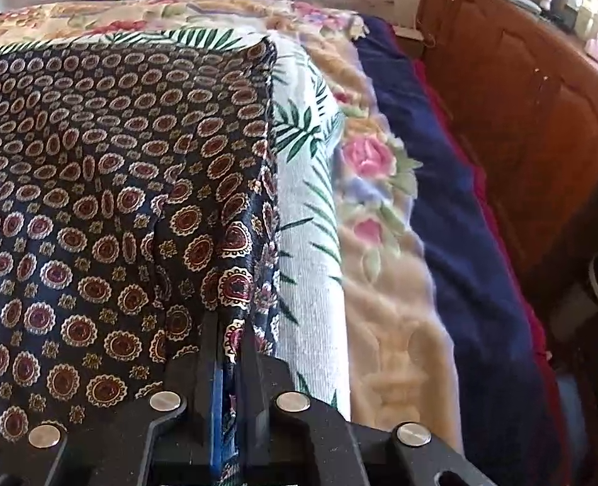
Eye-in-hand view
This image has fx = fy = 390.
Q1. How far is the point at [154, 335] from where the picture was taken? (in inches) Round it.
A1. It's roughly 6 inches from the lens.

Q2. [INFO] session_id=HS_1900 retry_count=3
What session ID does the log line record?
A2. The session ID recorded is HS_1900.

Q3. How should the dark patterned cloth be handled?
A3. Grip its edge gently and avoid snagging it.

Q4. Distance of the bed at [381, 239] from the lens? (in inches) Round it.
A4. 25 inches or so.

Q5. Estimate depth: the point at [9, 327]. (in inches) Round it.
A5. Around 5 inches.

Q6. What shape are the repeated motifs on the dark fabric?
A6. They are mostly small ovals with scalloped edges.

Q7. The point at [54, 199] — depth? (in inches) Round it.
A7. Roughly 7 inches.

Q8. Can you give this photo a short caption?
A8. Gripper holding patterned cloth over layered bedding

